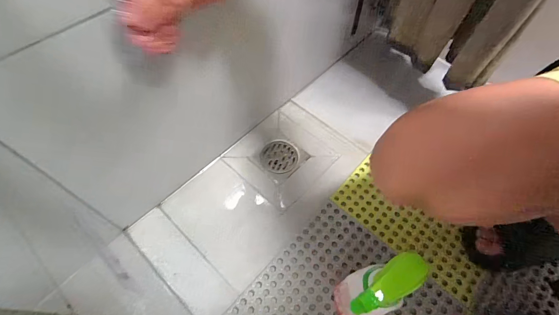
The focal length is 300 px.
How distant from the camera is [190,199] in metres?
0.613

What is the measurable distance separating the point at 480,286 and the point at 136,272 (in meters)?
0.599

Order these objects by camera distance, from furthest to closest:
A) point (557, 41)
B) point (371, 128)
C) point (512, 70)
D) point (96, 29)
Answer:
1. point (371, 128)
2. point (512, 70)
3. point (557, 41)
4. point (96, 29)

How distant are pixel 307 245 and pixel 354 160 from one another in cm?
22.6

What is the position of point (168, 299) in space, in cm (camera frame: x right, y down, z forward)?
(-18.8, 24.0, 50.4)

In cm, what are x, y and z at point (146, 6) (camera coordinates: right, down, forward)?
(-14.7, -16.7, 33.0)

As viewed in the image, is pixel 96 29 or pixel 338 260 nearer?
pixel 96 29

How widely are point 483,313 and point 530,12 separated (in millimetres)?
498

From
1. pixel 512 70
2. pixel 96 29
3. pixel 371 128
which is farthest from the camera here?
pixel 371 128

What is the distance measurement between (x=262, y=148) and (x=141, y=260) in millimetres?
332

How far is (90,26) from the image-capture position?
1.038 ft

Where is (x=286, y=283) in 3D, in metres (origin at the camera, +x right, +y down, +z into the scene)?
(0.013, 0.222, 0.527)

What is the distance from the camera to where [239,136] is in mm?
705

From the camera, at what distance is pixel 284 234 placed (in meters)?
0.573

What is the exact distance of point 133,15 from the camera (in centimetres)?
33.0

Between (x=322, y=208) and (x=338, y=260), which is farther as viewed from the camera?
(x=322, y=208)

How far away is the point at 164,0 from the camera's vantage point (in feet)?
1.097

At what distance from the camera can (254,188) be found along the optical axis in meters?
0.634

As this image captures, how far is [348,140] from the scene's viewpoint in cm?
69.5

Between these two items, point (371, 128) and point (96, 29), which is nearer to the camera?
point (96, 29)

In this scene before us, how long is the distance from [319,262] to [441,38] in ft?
1.634

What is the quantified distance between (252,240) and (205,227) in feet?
0.319

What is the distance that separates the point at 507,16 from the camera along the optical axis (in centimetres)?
49.8
